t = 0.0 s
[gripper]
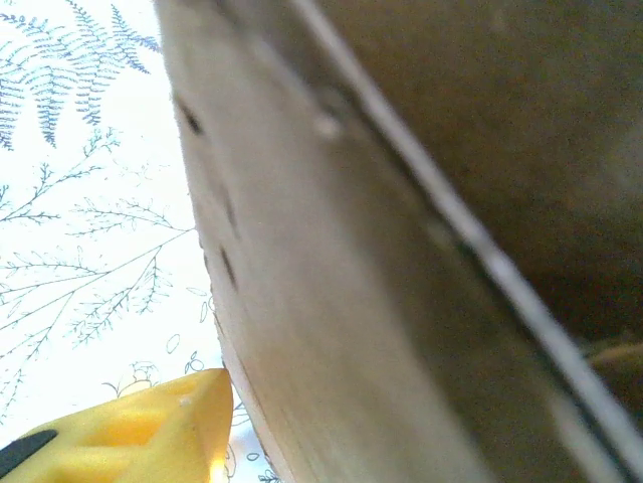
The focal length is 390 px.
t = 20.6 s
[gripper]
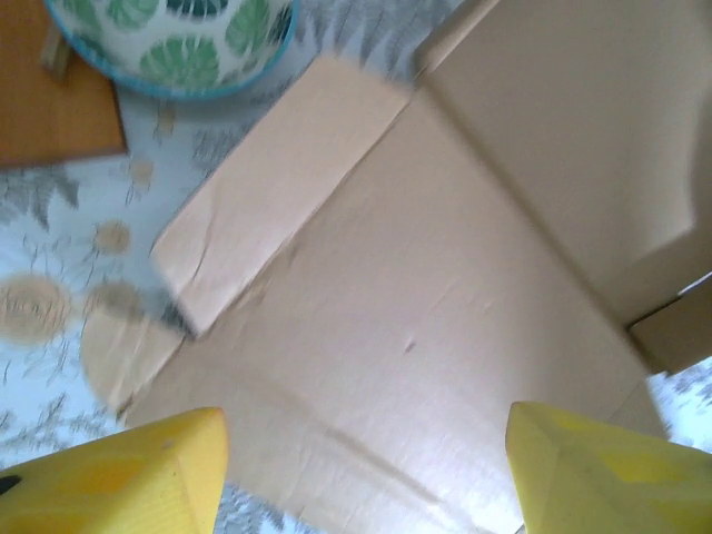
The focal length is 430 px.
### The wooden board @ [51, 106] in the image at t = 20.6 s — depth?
23.2 centimetres

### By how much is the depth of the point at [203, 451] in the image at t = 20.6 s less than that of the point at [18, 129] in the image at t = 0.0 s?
11.0 centimetres

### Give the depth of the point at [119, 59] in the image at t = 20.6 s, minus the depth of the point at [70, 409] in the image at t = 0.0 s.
8.4 centimetres

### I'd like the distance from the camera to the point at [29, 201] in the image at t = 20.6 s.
24.2 centimetres

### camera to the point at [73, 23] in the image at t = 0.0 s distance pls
22.7 centimetres

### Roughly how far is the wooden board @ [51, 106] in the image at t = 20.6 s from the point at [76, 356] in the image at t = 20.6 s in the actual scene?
13.8 centimetres

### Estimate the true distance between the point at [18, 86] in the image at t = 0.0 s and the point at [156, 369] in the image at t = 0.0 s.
16.6 centimetres

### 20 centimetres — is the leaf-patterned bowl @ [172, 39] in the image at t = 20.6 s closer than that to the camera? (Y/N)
N

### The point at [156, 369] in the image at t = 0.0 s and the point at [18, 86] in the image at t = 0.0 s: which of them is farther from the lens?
the point at [18, 86] in the image at t = 0.0 s

